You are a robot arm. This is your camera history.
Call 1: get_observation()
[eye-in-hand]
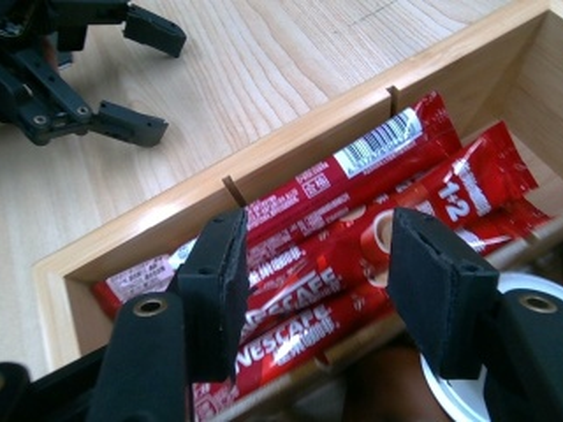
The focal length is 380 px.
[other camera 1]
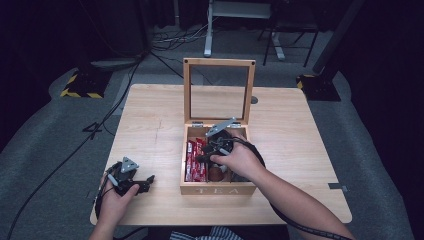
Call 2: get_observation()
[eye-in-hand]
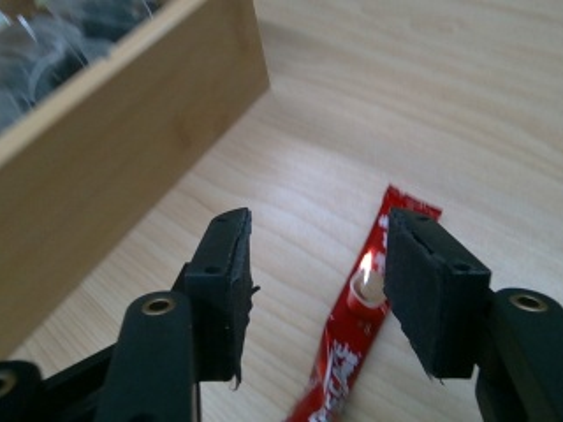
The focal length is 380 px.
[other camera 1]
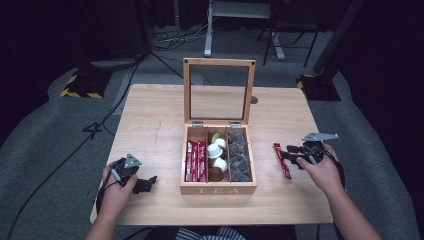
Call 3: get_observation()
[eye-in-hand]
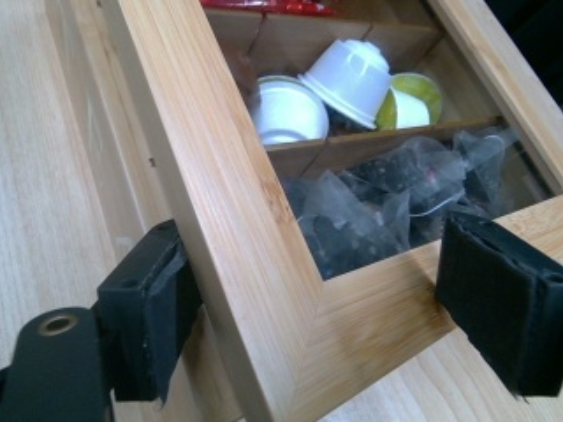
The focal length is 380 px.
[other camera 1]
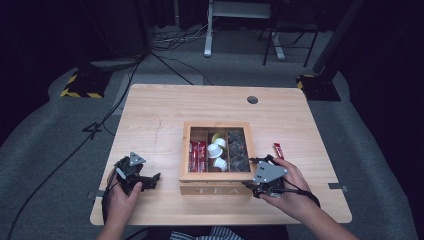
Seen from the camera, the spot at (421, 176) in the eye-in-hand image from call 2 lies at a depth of 19 cm.
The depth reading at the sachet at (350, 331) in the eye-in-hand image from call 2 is 15 cm.
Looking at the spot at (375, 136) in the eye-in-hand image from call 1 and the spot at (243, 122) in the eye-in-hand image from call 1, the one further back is the spot at (243, 122) in the eye-in-hand image from call 1.
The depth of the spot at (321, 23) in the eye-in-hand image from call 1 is 27 cm.
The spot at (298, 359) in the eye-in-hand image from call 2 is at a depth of 16 cm.
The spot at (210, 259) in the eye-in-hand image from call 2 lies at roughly 8 cm from the camera.
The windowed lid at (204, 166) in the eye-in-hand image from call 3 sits 8 cm from the camera.
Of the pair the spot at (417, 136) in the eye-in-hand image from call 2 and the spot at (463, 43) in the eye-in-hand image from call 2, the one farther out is the spot at (463, 43) in the eye-in-hand image from call 2.
